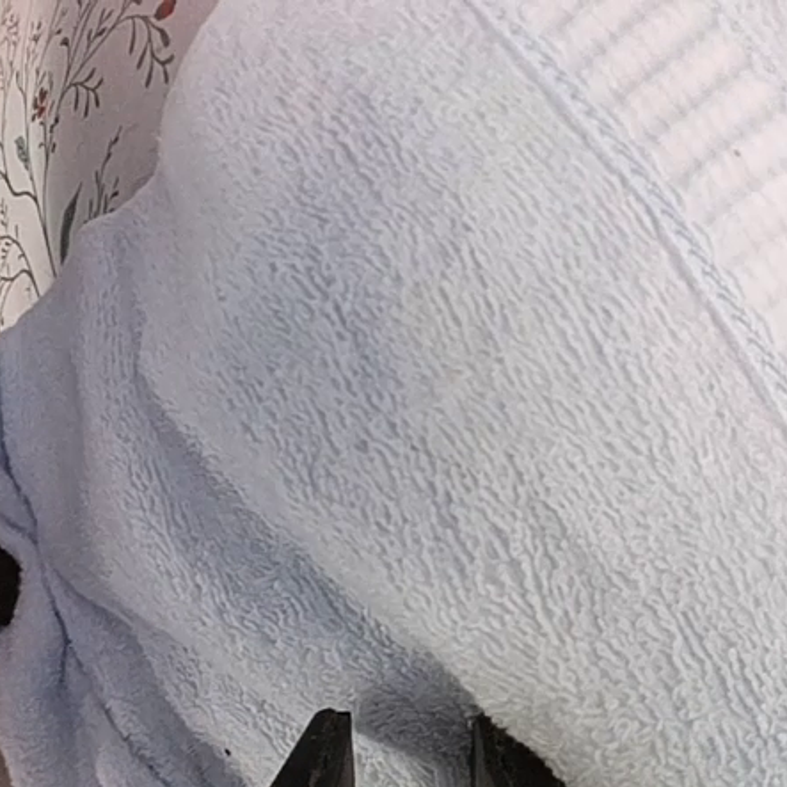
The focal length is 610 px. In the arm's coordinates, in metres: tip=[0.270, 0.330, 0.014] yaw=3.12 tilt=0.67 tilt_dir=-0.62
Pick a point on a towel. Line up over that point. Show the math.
Towel: at (500, 373)
Spot straight below the gripper: (420, 727)
Gap right in the image ~ 0.013 m
Gap up in the image ~ 0.059 m
Image right, in the arm's axes = (cos(yaw), sin(yaw)) = (cos(3.12), sin(3.12)) = (-1.000, 0.022)
Image up, in the arm's axes = (-sin(yaw), cos(yaw)) = (-0.022, -1.000)
Move = gap right * image right + gap up * image up = 0.013 * (-1.000, 0.022) + 0.059 * (-0.022, -1.000) = (-0.014, -0.059) m
Target = tip + move = (0.270, 0.330) + (-0.014, -0.059) = (0.256, 0.271) m
Length of the move = sqrt((-0.014)**2 + (-0.059)**2) = 0.061 m
Lined up before the move (within 0.02 m)? 0.061 >= 0.02, so no
